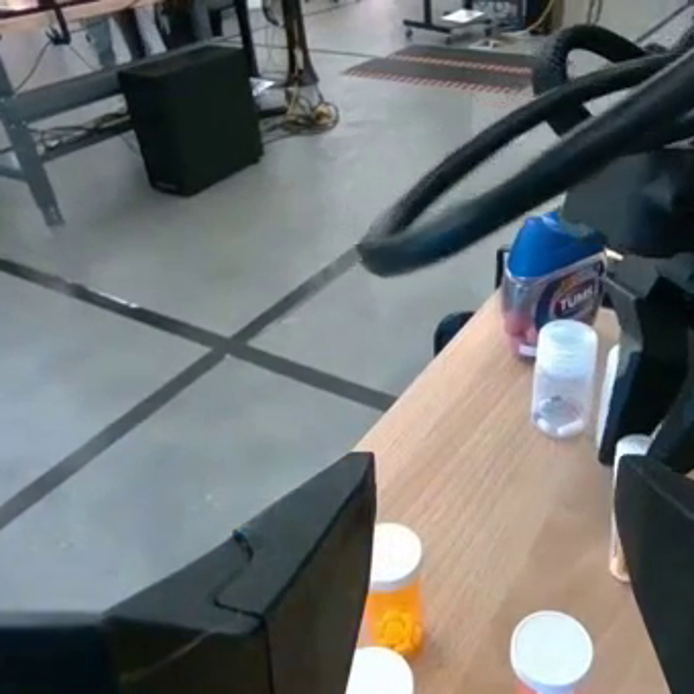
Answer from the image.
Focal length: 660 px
1. Is the white cap near (550, 638) less than 30 centimetres from where the fingers end?
yes
2. Fingertips: closer than 50 centimetres to the blue bottle?
yes
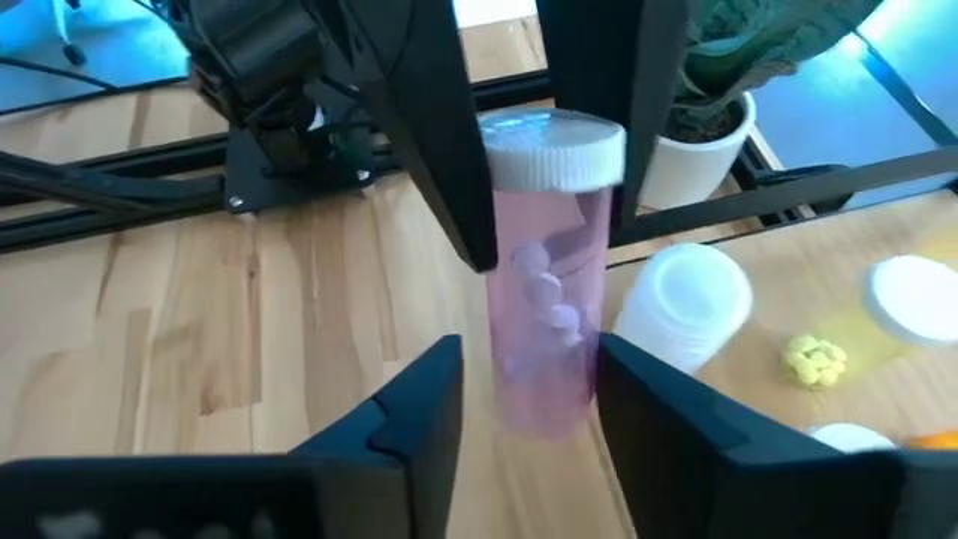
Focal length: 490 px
3. Is the pink bottle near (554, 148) less than 10 centimetres from where the fingers end?
yes
4. Fingertips: closer than 8 centimetres to the white cap near (909, 298)?
no
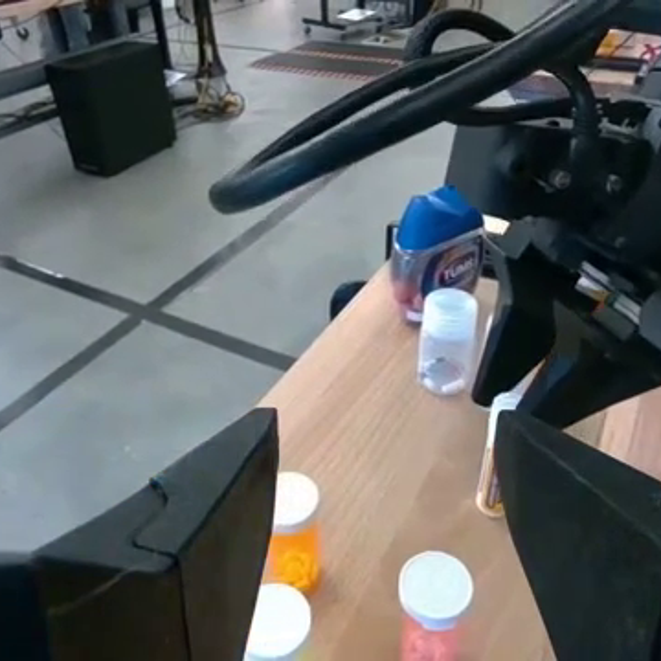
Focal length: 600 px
5. Is the blue bottle less than 20 centimetres from where the fingers end?
no
6. Fingertips: closer than 30 centimetres to the white cap near (436, 584)?
yes
